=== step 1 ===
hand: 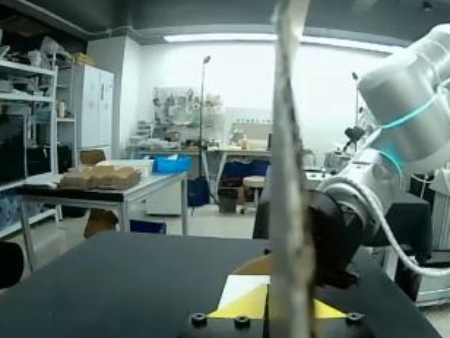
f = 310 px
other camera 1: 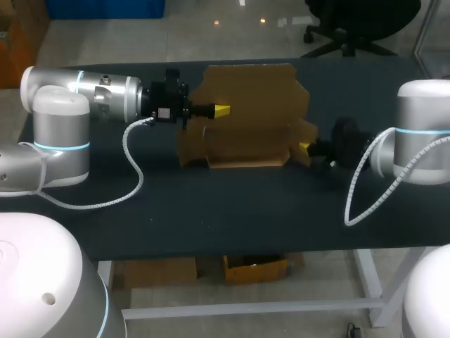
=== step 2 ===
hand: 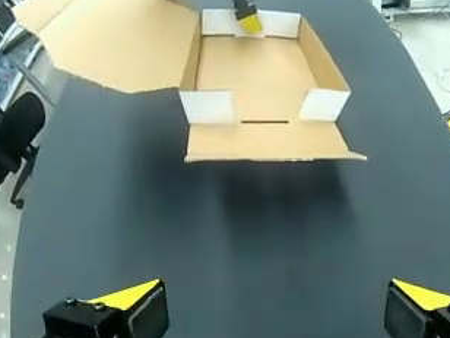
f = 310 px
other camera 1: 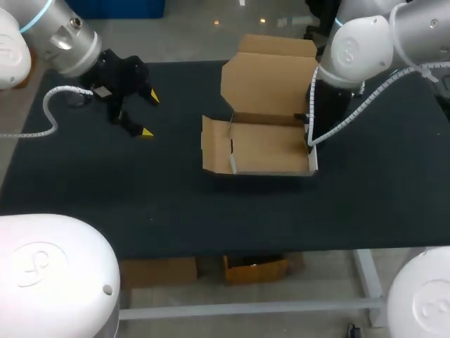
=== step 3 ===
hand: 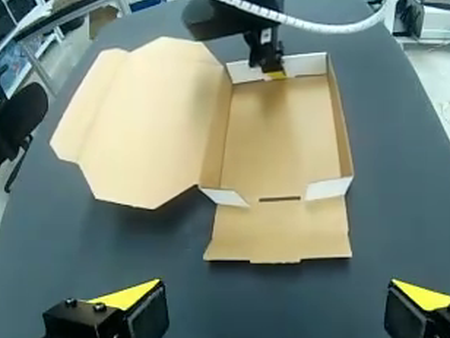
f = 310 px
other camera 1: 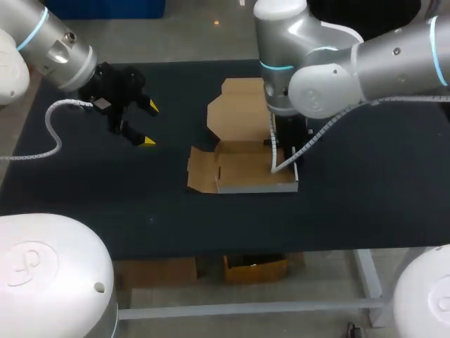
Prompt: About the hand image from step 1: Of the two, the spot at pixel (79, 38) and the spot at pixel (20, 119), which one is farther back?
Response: The spot at pixel (79, 38).

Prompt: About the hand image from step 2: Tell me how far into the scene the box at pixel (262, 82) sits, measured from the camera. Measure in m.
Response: Approximately 0.33 metres.

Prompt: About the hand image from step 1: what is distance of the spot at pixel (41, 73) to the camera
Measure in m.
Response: Approximately 2.88 metres.

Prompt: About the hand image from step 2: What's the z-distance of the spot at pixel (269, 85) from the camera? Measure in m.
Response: Approximately 0.33 metres.

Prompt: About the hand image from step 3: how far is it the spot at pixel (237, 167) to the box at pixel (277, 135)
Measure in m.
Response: Approximately 0.07 metres.

